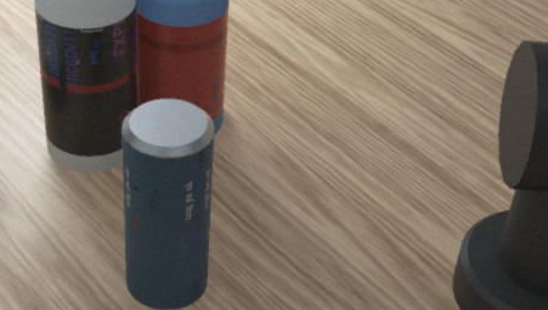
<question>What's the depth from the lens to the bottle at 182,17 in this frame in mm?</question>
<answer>733</answer>
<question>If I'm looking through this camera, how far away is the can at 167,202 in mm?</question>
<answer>609</answer>
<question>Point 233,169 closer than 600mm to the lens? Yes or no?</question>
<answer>No</answer>
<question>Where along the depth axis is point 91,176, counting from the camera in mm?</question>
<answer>769</answer>
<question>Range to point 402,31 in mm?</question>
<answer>951</answer>
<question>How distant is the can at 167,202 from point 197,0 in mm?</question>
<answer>179</answer>
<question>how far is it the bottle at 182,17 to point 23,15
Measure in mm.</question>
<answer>254</answer>
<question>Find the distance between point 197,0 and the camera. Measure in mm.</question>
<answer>729</answer>
